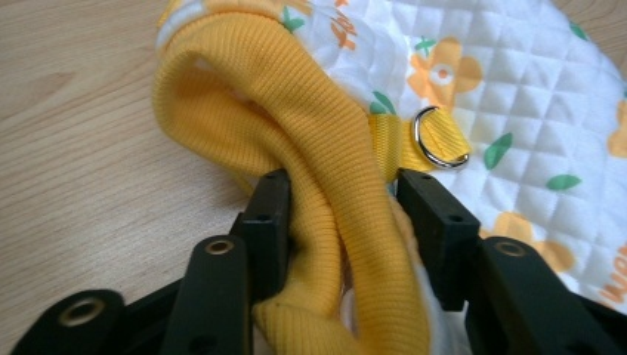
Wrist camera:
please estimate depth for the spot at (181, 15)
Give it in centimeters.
8.1
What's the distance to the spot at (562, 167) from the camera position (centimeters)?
10.1
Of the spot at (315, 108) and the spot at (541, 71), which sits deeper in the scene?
spot at (541, 71)
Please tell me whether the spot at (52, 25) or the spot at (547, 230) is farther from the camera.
spot at (52, 25)
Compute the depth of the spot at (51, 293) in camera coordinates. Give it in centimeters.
9.6
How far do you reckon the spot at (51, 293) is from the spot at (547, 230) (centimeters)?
15.4
